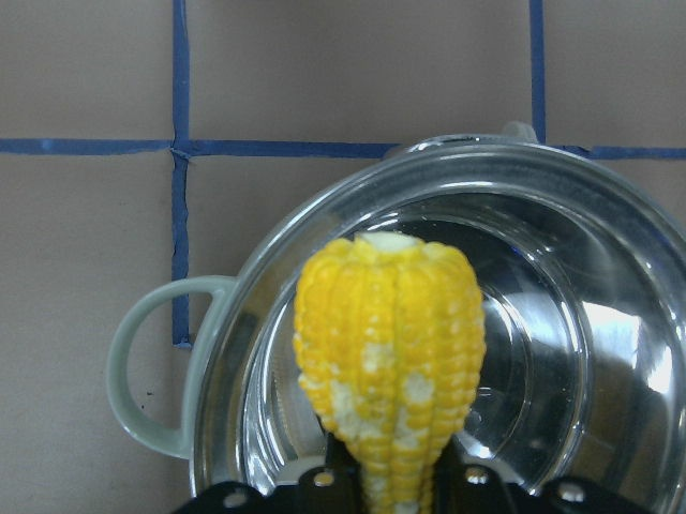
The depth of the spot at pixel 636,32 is 0.35 m.
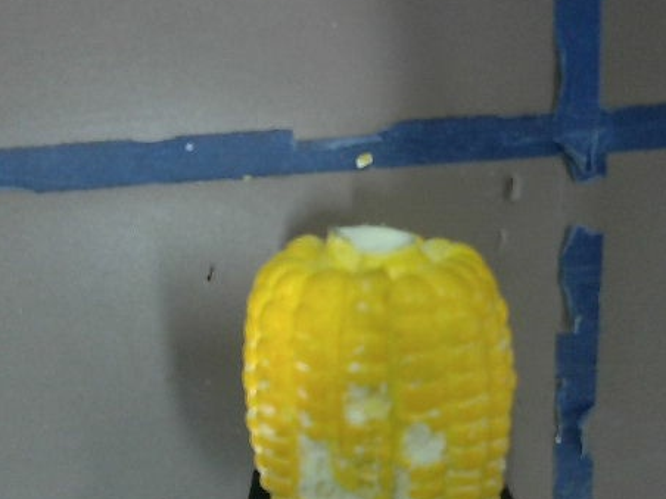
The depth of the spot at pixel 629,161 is 0.16 m.
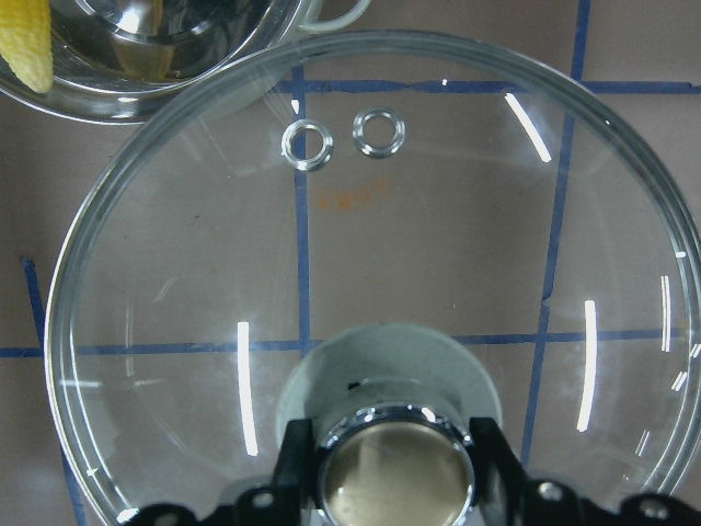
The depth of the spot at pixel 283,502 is 0.11 m.
